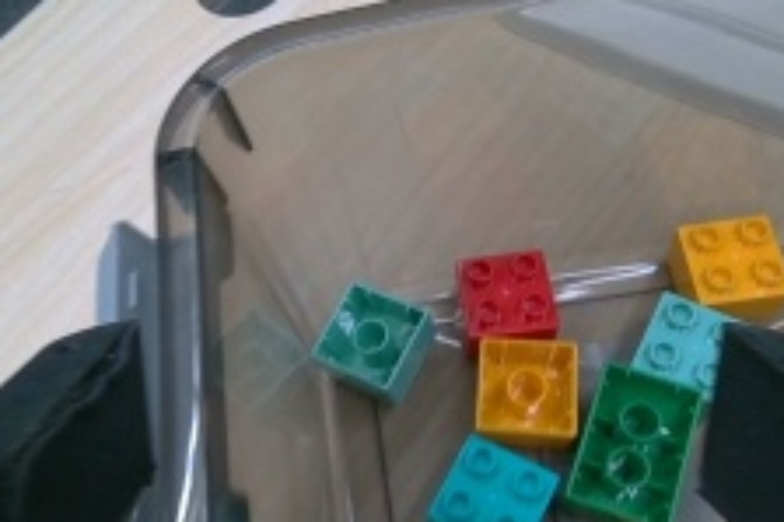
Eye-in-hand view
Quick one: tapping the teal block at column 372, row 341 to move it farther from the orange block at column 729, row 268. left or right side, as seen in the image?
right
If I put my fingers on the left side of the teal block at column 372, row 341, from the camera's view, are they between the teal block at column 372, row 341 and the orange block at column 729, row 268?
no
